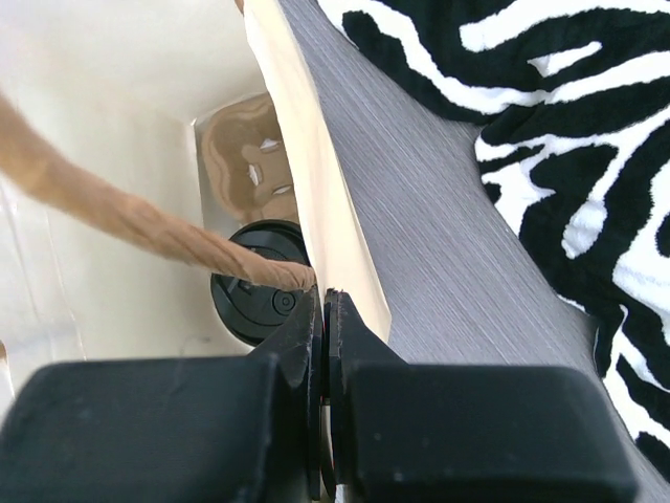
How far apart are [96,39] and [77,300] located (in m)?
0.137

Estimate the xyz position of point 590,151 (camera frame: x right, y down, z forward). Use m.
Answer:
(0.201, -0.079, 0.321)

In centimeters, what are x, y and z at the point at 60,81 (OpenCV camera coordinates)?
(-14.5, -8.9, 21.3)

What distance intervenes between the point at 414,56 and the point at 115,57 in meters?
0.268

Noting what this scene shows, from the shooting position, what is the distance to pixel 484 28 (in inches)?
13.04

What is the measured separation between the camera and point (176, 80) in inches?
11.06

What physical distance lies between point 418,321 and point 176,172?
0.254 m

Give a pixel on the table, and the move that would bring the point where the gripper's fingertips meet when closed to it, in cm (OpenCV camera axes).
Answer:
[440, 241], offset (10.6, -2.8, 26.0)

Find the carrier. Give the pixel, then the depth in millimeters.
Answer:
(246, 147), 351 millimeters

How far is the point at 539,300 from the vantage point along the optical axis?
41.5cm

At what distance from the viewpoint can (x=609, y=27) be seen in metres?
0.285

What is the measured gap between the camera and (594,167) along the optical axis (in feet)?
1.064

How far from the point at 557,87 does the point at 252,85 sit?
23.7 centimetres

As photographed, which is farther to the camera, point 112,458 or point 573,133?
point 573,133

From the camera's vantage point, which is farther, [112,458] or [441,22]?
[441,22]

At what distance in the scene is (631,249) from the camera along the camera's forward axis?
0.334 metres

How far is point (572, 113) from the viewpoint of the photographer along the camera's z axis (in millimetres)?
314

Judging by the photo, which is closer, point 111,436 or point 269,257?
point 111,436

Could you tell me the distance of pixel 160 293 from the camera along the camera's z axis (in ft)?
0.889
